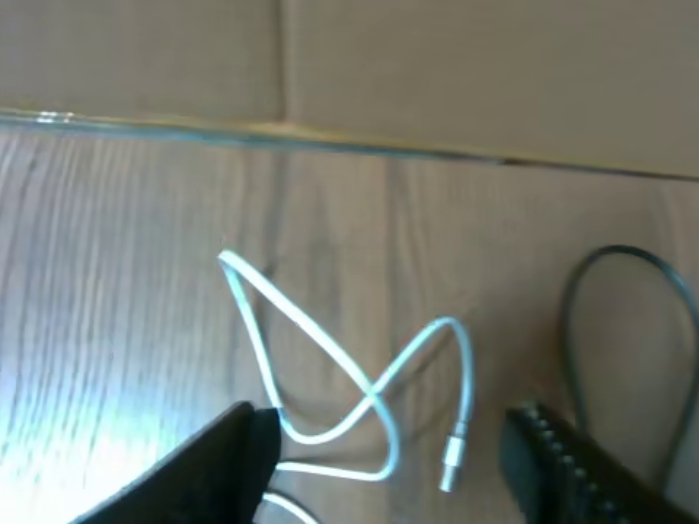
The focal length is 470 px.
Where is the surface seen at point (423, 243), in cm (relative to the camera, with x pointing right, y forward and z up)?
(4.5, 28.0, 1.1)

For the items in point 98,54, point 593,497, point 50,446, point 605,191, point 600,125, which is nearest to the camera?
point 593,497

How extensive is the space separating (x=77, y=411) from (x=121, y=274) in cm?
6.9

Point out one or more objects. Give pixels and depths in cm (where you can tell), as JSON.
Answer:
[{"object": "cardboard wall", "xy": [507, 73], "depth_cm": 24.3}, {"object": "white cable", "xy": [358, 393]}]

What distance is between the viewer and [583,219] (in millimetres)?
298

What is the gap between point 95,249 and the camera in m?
0.259

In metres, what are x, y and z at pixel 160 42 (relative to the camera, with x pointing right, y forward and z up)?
(-0.092, 0.241, 0.108)

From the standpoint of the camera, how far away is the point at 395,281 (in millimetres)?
271

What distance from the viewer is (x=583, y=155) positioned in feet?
0.990

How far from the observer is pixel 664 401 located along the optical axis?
26.5cm

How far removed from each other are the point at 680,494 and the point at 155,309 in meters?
0.306

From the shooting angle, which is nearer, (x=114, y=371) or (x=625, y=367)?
(x=114, y=371)

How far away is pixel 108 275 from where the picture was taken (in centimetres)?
25.6

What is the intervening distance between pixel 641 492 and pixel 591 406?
0.760 feet

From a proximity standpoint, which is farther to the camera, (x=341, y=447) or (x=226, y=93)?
(x=226, y=93)

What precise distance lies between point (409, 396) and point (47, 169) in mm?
232

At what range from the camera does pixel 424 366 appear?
25.7 centimetres

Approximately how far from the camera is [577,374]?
0.264 meters
